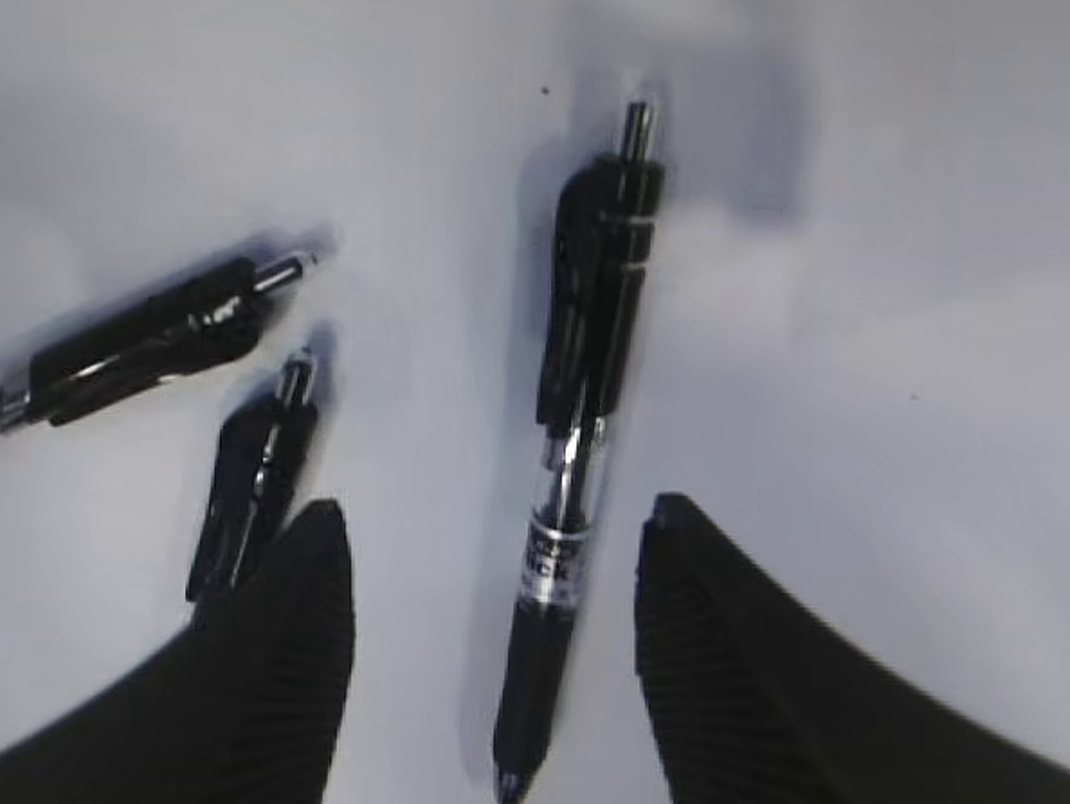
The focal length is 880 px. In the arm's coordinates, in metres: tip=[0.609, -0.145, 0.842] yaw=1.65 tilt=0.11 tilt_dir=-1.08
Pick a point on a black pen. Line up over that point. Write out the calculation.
Black pen: at (263, 442)
Where the gripper would land: (507, 369)
Offset right in the image ≈ -0.043 m
Offset up in the image ≈ -0.011 m
Image right, in the arm's axes = (cos(yaw), sin(yaw)) = (cos(1.65), sin(1.65)) = (-0.079, 0.997)
Image up, in the arm's axes = (-sin(yaw), cos(yaw)) = (-0.997, -0.079)
Move = offset right · image right + offset up · image up = -0.043 · (-0.079, 0.997) + (-0.011) · (-0.997, -0.079) = (0.014, -0.042) m
New position = tip + move = (0.609, -0.145) + (0.014, -0.042) = (0.623, -0.187) m
Length of the move = √(0.014² + (-0.042)²) = 0.044 m
Lined up already (within 0.02 m)? 0.044 ≥ 0.02, so no
